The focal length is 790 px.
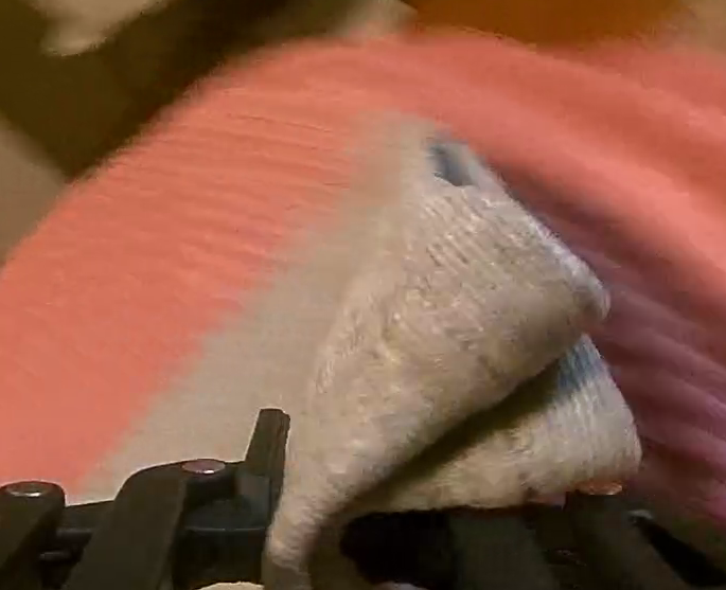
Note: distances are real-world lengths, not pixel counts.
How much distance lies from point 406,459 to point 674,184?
0.724 ft

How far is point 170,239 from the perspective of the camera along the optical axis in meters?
0.42

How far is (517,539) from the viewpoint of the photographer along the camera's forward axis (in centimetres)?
7.9

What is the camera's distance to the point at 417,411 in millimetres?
85

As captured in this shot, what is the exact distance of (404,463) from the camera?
0.284 ft

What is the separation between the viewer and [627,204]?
0.885ft

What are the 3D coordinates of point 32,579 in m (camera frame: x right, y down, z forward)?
(-0.033, 0.030, 0.073)

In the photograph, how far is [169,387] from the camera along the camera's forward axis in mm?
344

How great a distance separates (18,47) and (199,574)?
1.40m

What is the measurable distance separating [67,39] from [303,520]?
1384 mm

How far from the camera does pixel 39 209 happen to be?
1352 millimetres

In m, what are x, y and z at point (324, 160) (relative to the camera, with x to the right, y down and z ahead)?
(-0.018, -0.066, 0.385)

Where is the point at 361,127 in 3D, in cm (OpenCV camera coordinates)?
(0.0, -8.3, 38.9)

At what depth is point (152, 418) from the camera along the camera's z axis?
337mm

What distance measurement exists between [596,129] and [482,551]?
0.26 m

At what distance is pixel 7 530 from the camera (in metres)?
0.08
